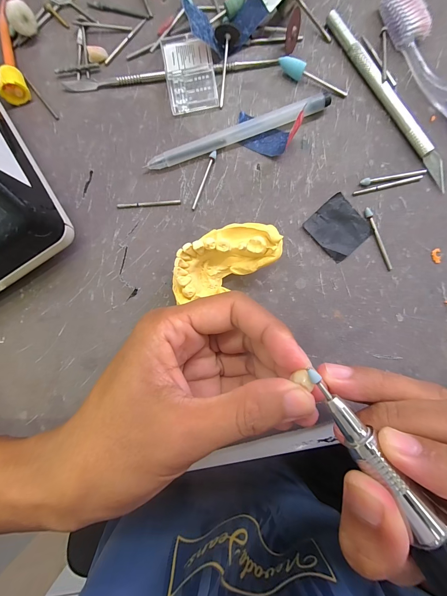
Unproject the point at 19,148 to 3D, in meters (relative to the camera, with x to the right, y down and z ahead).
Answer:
(-0.121, -0.089, 0.158)

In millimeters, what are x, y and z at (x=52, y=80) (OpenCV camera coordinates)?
(-125, -158, 194)

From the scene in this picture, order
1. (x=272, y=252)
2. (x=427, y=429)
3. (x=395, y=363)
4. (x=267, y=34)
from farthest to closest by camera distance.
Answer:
(x=267, y=34) → (x=395, y=363) → (x=272, y=252) → (x=427, y=429)

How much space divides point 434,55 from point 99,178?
0.790 feet

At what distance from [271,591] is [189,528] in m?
0.084

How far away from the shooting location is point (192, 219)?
0.181m

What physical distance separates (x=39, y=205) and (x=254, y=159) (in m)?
0.132

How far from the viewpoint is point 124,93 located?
0.190 meters

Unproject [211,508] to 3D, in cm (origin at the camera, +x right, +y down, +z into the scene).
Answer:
(-1.2, 22.6, 28.8)

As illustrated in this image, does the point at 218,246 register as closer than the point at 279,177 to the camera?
Yes

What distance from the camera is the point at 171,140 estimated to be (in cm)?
18.6

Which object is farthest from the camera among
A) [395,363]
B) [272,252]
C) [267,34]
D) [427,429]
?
[267,34]

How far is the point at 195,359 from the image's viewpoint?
142 millimetres

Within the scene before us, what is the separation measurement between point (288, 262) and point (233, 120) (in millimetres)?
106

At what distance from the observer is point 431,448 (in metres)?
0.091

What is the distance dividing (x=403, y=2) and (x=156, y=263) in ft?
0.757

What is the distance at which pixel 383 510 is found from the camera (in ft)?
0.296

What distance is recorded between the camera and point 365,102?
0.587 feet

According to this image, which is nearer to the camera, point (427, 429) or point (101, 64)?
point (427, 429)

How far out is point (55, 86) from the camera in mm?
193

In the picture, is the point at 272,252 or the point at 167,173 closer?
the point at 272,252

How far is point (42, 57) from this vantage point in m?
0.195

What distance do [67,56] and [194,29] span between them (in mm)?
100
